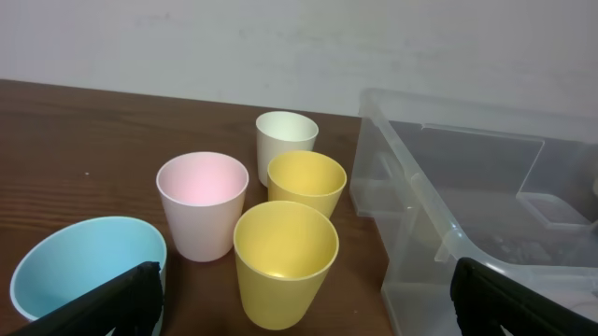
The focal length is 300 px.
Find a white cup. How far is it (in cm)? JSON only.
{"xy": [287, 130], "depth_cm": 39.0}
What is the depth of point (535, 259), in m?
0.354
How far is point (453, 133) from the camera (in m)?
0.403
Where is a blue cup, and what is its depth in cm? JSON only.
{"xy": [100, 246], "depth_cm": 20.8}
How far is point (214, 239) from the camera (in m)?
0.262
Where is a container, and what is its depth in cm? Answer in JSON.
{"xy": [476, 172], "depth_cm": 44.2}
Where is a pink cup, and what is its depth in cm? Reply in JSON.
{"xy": [202, 180], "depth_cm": 29.4}
